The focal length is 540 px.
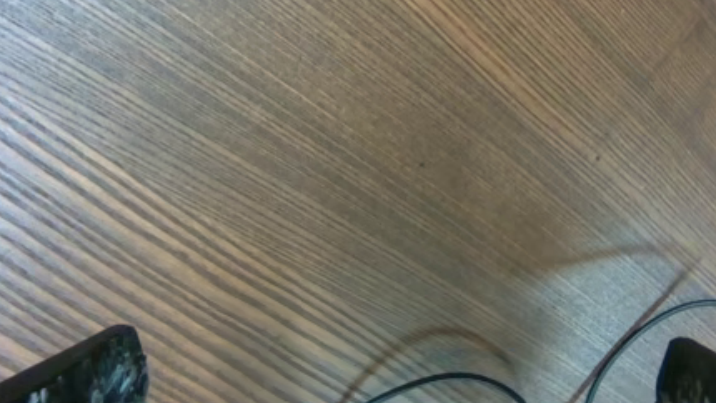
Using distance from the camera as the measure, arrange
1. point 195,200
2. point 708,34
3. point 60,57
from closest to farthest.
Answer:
point 60,57
point 195,200
point 708,34

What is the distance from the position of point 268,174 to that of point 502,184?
10.9 centimetres

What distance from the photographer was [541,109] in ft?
0.812

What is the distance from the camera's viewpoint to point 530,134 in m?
0.250

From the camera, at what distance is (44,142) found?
0.210 meters

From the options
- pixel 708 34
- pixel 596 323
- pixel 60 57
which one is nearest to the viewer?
pixel 60 57

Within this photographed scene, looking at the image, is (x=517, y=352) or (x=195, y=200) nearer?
(x=195, y=200)

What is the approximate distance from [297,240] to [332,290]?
3.0cm

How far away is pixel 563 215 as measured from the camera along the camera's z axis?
0.875ft

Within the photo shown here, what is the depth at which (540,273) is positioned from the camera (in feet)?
0.895

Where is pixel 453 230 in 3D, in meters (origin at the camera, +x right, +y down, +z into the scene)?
(0.046, 0.014, 0.256)

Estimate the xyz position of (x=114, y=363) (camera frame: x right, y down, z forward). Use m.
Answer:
(-0.039, 0.026, 0.092)

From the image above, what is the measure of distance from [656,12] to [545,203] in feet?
0.357

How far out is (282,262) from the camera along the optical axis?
242 mm

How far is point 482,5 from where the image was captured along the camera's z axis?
0.228m

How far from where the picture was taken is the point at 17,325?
8.94 inches

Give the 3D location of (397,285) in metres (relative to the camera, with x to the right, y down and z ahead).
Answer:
(0.019, 0.039, 0.257)

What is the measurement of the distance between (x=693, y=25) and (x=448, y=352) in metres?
0.207

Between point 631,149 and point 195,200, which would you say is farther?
point 631,149

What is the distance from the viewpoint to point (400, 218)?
248 millimetres

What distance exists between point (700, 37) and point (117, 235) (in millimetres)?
288

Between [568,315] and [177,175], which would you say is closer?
[177,175]

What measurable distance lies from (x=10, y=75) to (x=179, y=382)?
0.140 metres
